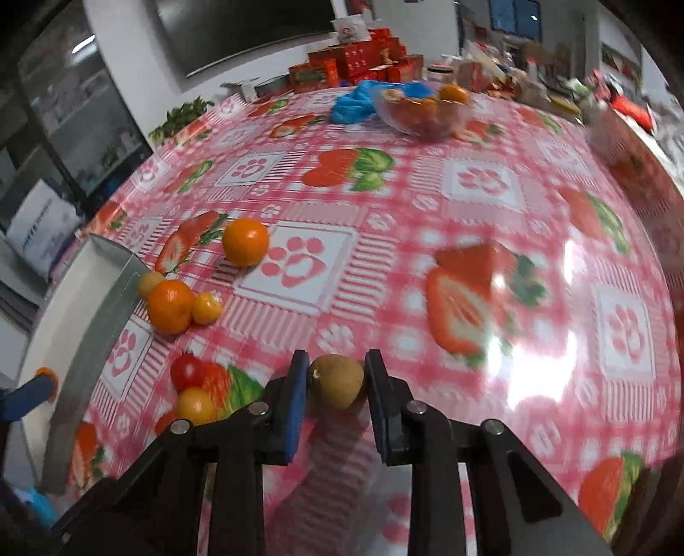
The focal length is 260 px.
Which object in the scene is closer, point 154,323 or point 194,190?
point 154,323

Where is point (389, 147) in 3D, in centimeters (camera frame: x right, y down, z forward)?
(5.7, -15.4, 24.6)

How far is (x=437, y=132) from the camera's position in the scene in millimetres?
237

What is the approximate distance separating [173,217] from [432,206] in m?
0.281

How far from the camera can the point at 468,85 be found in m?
0.578

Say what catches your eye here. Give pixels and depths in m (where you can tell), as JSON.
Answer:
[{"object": "blue plastic bag", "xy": [355, 103], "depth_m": 0.289}, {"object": "red tomato", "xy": [188, 370], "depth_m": 0.129}, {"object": "strawberry tablecloth", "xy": [470, 193], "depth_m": 0.185}, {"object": "small yellow fruit", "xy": [197, 404], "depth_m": 0.115}, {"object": "brown kiwi", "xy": [337, 385], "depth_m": 0.101}, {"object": "white tray", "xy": [98, 325]}]

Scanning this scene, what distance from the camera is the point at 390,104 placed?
24.3 cm

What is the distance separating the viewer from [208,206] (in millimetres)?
252

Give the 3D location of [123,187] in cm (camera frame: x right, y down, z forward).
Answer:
(-35.5, -17.5, 30.8)

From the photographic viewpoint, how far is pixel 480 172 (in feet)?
0.653

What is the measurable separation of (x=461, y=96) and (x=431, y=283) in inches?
9.66

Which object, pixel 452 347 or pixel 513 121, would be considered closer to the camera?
pixel 452 347

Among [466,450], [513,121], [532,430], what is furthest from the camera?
[513,121]

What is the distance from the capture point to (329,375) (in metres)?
0.103

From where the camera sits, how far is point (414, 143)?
0.243 m

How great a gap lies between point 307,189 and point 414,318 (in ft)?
0.509

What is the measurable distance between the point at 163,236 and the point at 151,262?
0.038 metres

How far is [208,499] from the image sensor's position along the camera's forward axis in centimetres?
9.6
